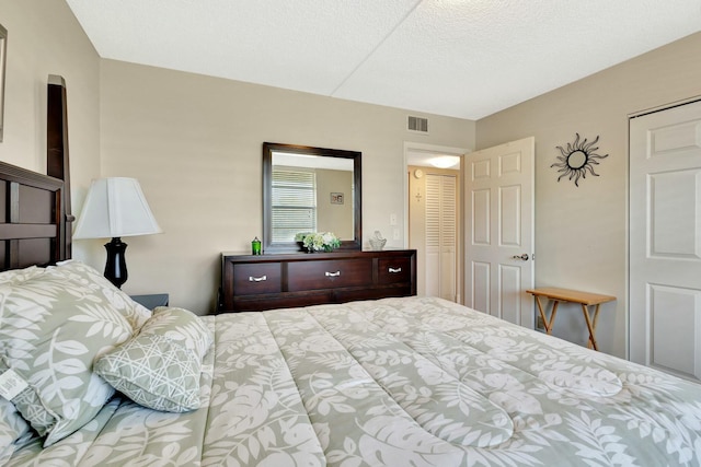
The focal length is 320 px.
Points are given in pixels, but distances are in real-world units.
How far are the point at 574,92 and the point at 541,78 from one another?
14.3 inches

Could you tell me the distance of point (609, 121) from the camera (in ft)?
8.74

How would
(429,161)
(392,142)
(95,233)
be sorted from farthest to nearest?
(429,161)
(392,142)
(95,233)

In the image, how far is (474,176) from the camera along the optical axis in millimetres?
3744

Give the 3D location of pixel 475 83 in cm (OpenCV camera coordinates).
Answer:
(113, -136, 293)

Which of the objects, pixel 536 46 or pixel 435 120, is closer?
pixel 536 46

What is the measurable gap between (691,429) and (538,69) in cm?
270

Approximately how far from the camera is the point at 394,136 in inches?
138

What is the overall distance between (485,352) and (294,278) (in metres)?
1.75

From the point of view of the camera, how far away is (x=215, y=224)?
2818 millimetres

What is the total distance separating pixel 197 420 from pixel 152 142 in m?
2.52

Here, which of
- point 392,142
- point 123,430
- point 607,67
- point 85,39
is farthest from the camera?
point 392,142

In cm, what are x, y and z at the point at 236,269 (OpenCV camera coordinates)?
(-88, 28, 249)

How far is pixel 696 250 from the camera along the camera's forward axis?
2.19m

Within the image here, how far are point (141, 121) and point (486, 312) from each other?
12.4 ft

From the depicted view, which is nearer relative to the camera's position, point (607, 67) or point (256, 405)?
point (256, 405)

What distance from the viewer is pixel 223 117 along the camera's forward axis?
2834 mm

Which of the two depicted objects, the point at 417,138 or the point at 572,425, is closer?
the point at 572,425

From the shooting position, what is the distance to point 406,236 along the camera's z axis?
3600mm

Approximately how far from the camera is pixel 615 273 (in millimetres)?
2641

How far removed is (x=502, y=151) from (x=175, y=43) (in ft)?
10.1

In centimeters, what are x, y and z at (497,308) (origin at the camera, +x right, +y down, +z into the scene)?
(158, 81, 348)

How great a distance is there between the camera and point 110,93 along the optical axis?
2.52 m
